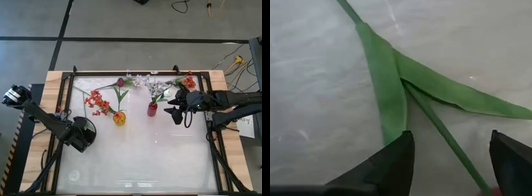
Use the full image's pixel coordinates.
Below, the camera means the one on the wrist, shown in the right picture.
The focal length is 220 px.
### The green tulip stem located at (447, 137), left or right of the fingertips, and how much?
left by 0.2 cm

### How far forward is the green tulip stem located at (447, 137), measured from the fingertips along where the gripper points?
approximately 1.6 cm

